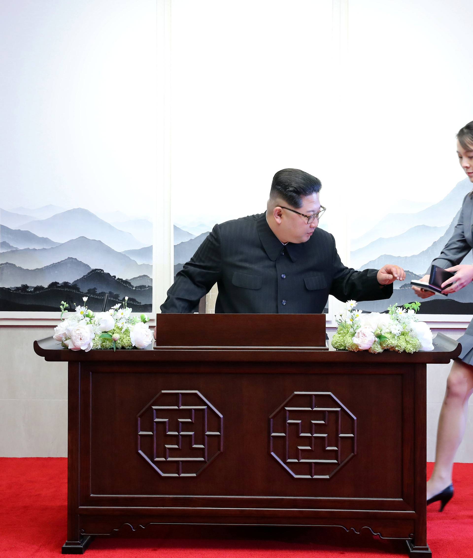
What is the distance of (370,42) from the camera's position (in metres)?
3.80

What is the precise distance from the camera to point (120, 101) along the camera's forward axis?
3.85 m

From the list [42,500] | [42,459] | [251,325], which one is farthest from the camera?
[42,459]

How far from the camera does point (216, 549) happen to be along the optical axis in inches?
89.2

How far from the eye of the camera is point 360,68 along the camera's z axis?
150 inches

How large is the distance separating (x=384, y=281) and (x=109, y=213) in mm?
2181

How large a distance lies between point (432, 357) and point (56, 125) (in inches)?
126

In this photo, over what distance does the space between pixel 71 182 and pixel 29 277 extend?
0.79 m

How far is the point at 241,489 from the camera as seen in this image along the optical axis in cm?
220

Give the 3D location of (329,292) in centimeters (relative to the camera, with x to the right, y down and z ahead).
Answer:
(57, 8, 308)

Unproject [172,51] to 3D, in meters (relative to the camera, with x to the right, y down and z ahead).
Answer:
(-0.48, -1.71, 3.82)

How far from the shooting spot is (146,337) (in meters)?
2.25

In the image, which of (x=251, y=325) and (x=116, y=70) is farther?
(x=116, y=70)

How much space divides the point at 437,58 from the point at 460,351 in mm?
2617

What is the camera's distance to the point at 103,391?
2246 mm

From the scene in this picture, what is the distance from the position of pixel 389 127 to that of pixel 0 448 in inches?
151

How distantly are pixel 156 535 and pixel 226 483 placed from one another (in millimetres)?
512

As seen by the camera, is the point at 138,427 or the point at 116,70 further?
the point at 116,70

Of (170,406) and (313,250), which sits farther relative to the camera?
(313,250)

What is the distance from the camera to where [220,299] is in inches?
120

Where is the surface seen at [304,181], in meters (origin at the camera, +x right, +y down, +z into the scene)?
(0.36, -0.52, 2.69)

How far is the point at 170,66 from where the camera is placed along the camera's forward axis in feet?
12.6

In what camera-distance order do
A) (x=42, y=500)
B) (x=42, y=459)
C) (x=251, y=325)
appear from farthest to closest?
(x=42, y=459), (x=42, y=500), (x=251, y=325)
